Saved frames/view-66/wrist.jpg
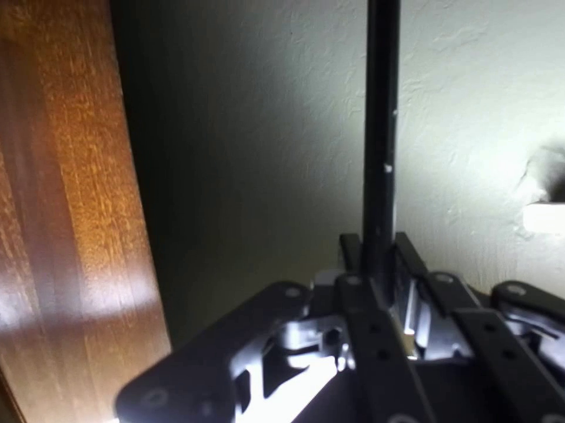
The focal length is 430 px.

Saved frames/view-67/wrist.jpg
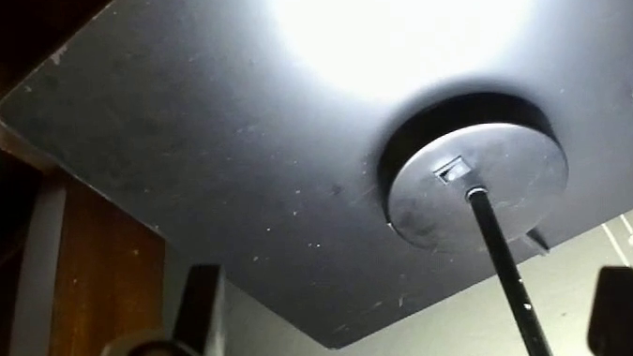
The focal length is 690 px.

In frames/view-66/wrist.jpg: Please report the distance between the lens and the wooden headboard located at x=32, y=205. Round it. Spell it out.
twenty-four centimetres
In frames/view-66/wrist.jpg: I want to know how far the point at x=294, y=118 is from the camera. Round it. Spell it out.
forty-seven centimetres
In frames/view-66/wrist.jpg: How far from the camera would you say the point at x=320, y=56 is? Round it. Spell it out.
forty-two centimetres
